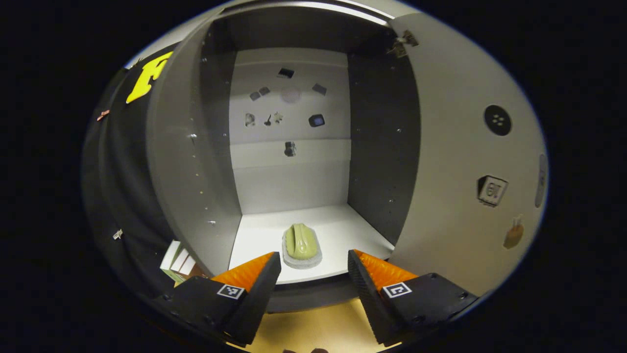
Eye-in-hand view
Which is the more faraway one, pixel x=309, y=173 or pixel x=422, y=269?
Answer: I'd go with pixel x=309, y=173.
Can you tell how far pixel x=397, y=182 is from the camera (centimetres)?
Answer: Roughly 28.4 cm from the viewpoint.
Range to pixel x=220, y=189 (centimetres)?
Answer: It's about 30.2 cm away.
